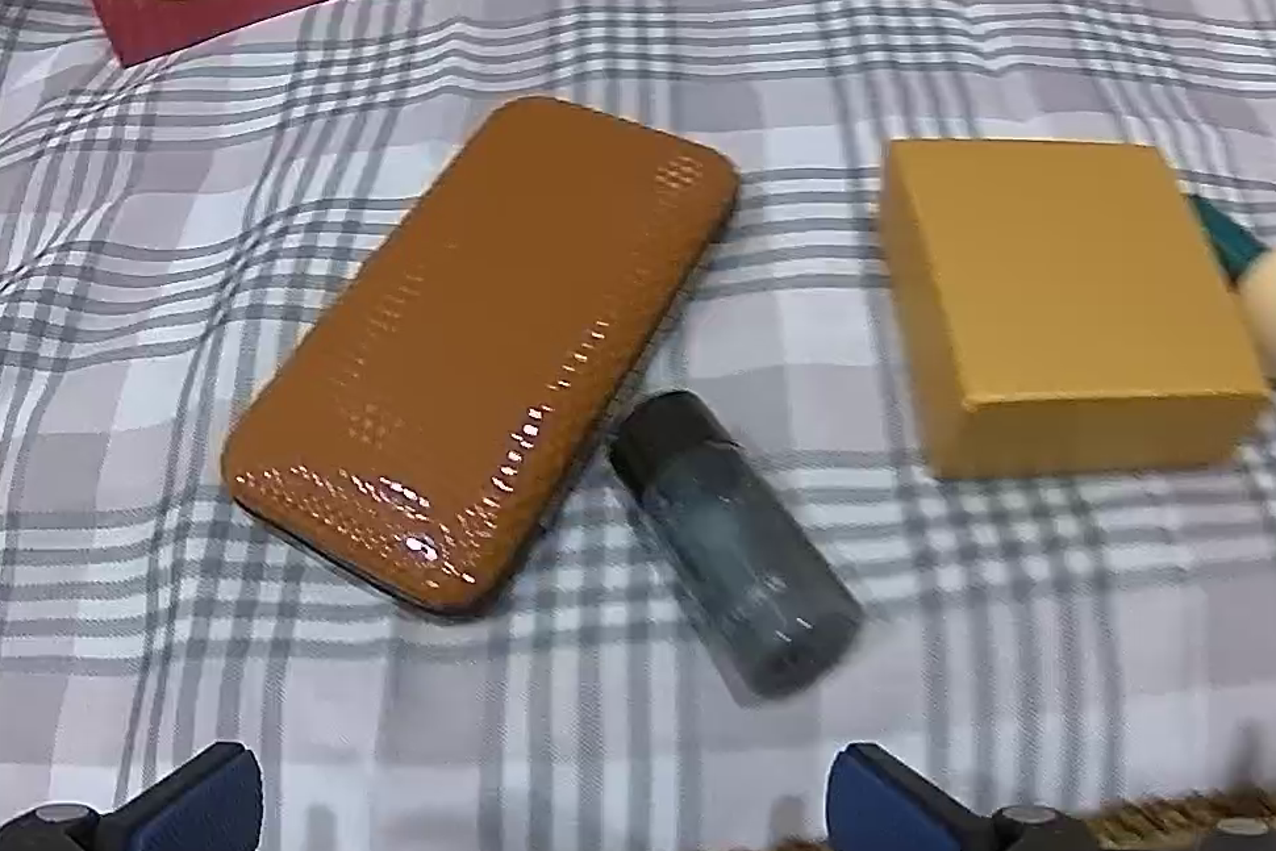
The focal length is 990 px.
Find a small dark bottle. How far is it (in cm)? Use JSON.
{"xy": [732, 547], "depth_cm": 19.4}
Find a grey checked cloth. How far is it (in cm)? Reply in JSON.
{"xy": [804, 1], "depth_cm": 30.9}
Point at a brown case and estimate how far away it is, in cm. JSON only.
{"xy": [482, 370], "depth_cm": 23.1}
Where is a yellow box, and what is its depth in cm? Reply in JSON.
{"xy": [1067, 304], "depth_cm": 20.1}
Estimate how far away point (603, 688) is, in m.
0.207
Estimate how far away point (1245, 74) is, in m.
0.272
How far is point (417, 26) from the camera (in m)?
0.327
